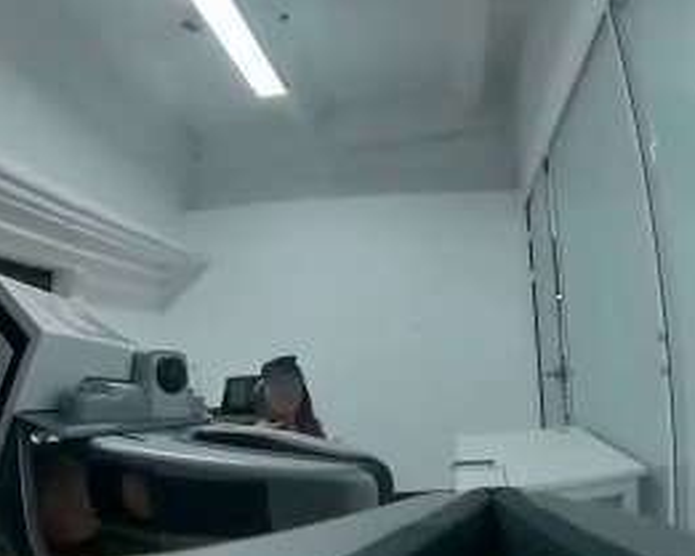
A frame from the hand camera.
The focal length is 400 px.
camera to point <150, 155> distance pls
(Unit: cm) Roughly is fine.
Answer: 350 cm
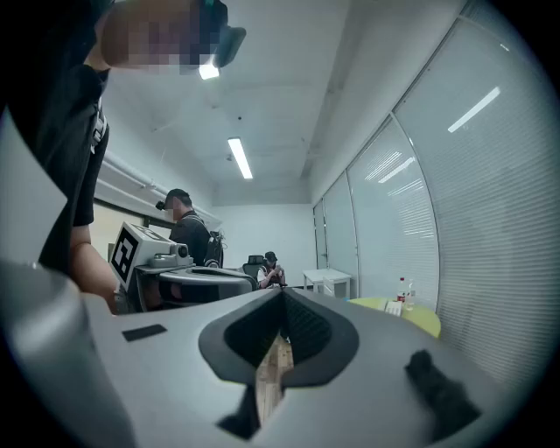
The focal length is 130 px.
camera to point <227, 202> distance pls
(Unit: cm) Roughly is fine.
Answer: 386 cm
